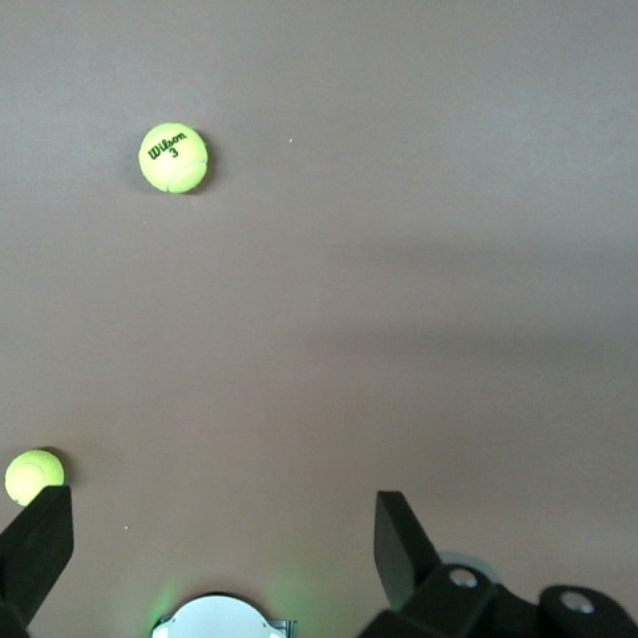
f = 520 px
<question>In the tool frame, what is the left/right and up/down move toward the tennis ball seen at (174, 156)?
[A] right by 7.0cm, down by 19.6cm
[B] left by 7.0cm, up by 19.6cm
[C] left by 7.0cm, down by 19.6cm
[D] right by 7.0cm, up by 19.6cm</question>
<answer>B</answer>
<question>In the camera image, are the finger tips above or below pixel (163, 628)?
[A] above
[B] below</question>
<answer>A</answer>
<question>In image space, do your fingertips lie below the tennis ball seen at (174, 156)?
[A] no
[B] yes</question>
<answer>B</answer>
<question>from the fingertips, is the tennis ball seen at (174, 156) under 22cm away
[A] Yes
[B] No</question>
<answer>B</answer>
